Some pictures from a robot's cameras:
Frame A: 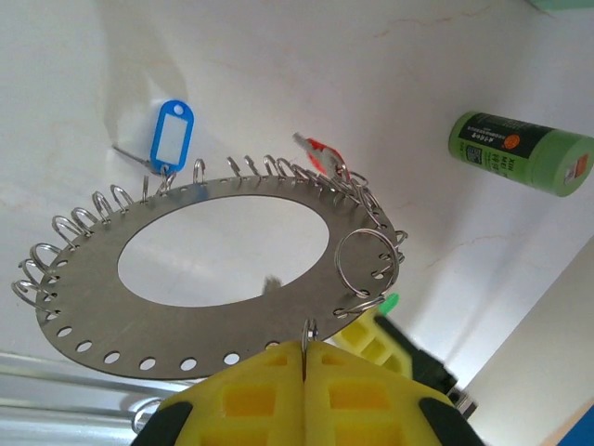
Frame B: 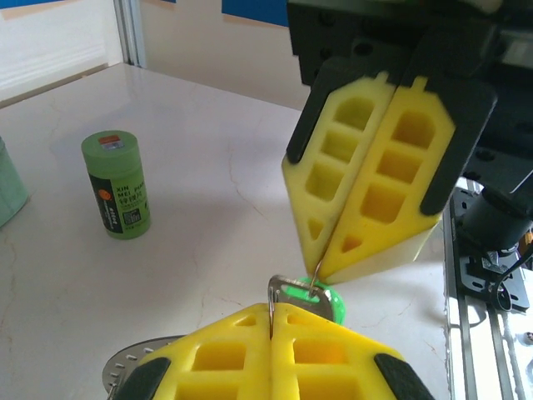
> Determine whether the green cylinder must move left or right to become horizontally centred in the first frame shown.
left
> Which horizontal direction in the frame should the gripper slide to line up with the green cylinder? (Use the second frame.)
left
